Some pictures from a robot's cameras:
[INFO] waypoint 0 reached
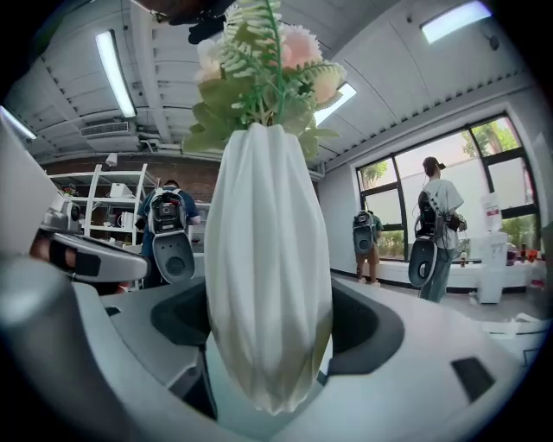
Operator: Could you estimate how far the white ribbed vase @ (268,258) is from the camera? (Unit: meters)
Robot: 0.08 m.
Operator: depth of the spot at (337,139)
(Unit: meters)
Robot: 2.39 m.
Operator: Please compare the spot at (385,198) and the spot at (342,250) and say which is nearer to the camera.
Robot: The spot at (385,198).
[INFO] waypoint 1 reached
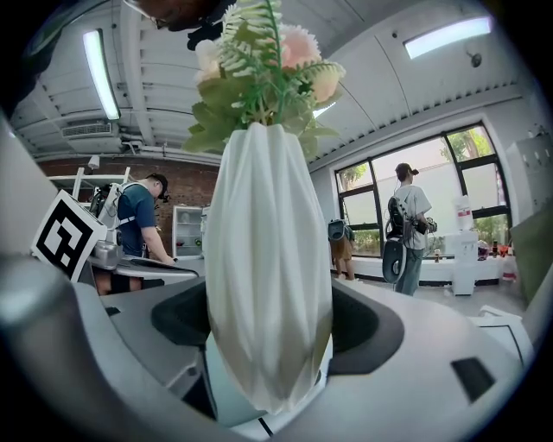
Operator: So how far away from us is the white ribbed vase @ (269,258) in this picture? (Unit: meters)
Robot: 0.08 m.
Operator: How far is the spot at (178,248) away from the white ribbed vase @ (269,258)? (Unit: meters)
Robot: 2.49 m.
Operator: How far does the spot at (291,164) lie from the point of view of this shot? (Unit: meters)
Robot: 0.09 m.
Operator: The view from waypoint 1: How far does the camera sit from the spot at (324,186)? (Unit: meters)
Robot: 3.26 m.
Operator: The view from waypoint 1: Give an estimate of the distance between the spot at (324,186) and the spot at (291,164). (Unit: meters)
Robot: 3.49 m.
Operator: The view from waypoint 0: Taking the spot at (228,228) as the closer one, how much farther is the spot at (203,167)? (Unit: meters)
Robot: 2.34 m.
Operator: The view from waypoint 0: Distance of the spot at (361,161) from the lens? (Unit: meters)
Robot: 2.56 m.
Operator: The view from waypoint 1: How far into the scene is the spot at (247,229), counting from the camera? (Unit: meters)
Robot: 0.08 m.
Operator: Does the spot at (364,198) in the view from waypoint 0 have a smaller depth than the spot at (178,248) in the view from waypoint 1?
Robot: No.
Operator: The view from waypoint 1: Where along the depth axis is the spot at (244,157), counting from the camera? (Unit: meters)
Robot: 0.09 m.
